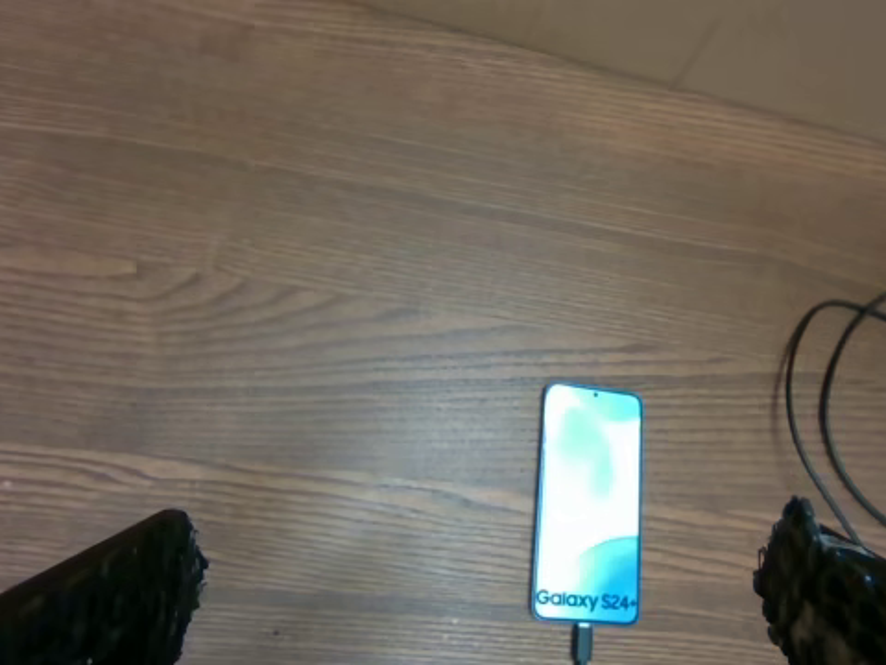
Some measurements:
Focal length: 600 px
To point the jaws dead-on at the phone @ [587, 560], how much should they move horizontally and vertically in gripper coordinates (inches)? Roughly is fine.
3 in right, 10 in down
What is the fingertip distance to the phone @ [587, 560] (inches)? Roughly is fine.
13 in
